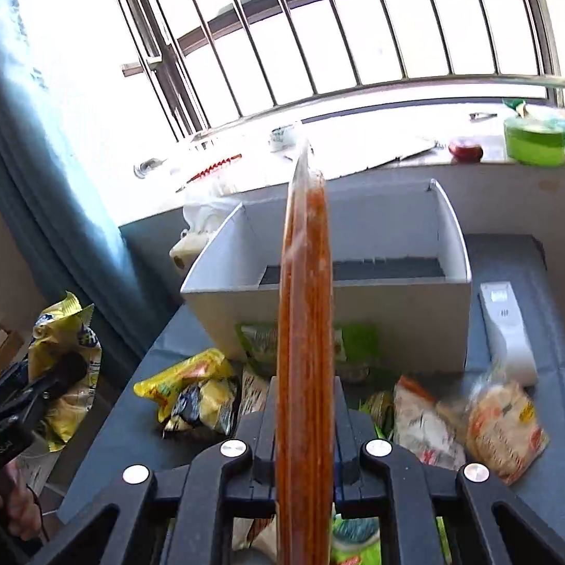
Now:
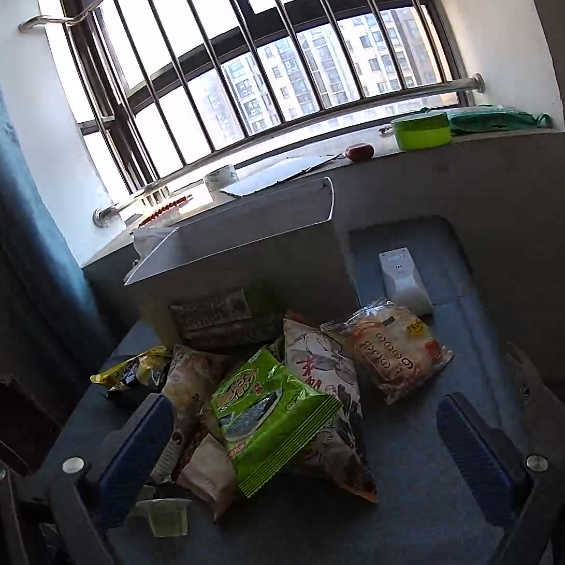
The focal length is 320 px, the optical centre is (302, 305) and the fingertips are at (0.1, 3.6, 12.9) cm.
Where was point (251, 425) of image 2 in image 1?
[365, 535]
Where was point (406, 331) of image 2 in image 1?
[519, 419]
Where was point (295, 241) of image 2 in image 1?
[425, 293]
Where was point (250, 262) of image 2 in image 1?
[362, 302]
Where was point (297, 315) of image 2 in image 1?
[410, 383]
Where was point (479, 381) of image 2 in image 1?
out of view
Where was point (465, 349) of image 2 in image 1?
[559, 434]
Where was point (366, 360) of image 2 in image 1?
[480, 454]
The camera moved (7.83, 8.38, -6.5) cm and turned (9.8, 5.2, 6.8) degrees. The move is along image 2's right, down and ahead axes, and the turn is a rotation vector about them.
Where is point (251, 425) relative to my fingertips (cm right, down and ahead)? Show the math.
Match in image 1: (365, 535)
Lens distortion: too large to triangulate
Depth by eye: about 20.1 cm
Right of the camera: about -3.4 cm
Down from the camera: about 8.0 cm
Offset = (right, down, depth) - fingertips = (-3.4, 8.0, 20.1) - (0.1, 3.6, 12.9) = (-3.5, 4.4, 7.2) cm
Is that point where the fingertips would close? no
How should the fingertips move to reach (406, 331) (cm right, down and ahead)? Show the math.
Match in image 1: (519, 419)
Lens distortion: too large to triangulate
Depth by eye: about 26.7 cm
Right of the camera: about 9.1 cm
Down from the camera: about 2.2 cm
Offset = (right, down, depth) - fingertips = (9.1, 2.2, 26.7) - (0.1, 3.6, 12.9) = (9.0, -1.4, 13.8) cm
Is that point where the fingertips would close? no
